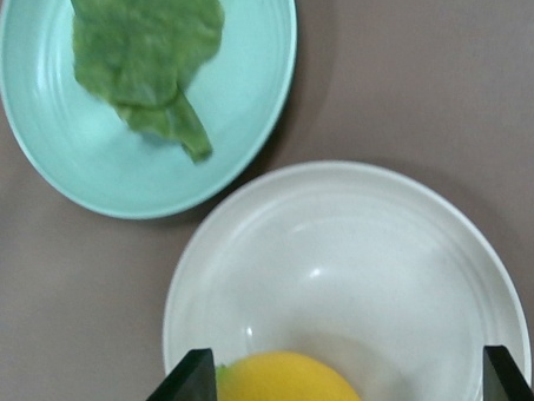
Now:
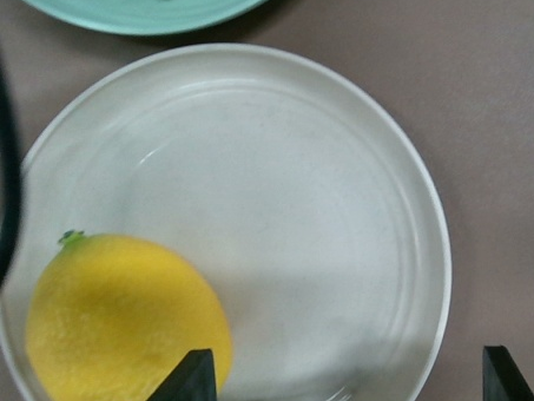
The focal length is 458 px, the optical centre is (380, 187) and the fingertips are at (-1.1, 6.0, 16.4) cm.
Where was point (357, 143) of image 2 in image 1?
[391, 204]
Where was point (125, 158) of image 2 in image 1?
[228, 293]
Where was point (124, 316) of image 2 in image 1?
out of view
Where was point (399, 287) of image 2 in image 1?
[477, 304]
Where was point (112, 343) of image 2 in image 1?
out of view
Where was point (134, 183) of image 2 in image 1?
[243, 309]
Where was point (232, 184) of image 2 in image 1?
[312, 278]
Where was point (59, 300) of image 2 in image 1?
out of view
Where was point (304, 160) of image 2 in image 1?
[357, 235]
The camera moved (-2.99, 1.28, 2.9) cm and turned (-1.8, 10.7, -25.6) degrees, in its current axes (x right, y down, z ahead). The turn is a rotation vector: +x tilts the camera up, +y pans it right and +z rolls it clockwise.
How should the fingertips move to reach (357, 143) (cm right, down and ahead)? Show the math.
Same point in image 1: (391, 204)
Lens distortion: small
With the camera's turn undone = (391, 204) rotated by (1.8, -10.7, 25.6) degrees = (302, 174)
Parallax in x = 302 - 357 = -55 px
Pixels from centre = 302 - 380 = -78 px
Depth = (focal length × move right - pixels from centre × move ahead) / parallax = (458 × (-2.99) - (-78) × 2.9) / (-55) = (-1369.42 - (-226.2)) / (-55) = -1143.22 / (-55) = 20.8 cm
Right of the camera = (x - centre x) × depth / focal length = (357 - 380) × 20.8 / 458 = -1.0 cm
Down from the camera = (y - centre y) × depth / focal length = (143 - 187) × 20.8 / 458 = -2.0 cm
From the fingertips = (right, down, depth) - fingertips = (-1.0, -2.0, 20.8) - (-1.1, 6.0, 16.4) = (0.1, -8.0, 4.4) cm
Between the fingers? no
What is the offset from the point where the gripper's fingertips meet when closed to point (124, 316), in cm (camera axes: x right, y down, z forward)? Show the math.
Same point in image 1: out of view, so can't triangulate
Depth ≈ 15.8 cm
Right of the camera = (x - centre x) × depth / focal length = (124 - 380) × 15.8 / 458 = -8.8 cm
Down from the camera = (y - centre y) × depth / focal length = (316 - 187) × 15.8 / 458 = 4.5 cm
From the fingertips = (right, down, depth) - fingertips = (-8.8, 4.5, 15.8) - (-1.1, 6.0, 16.4) = (-7.7, -1.5, -0.6) cm
Between the fingers? no
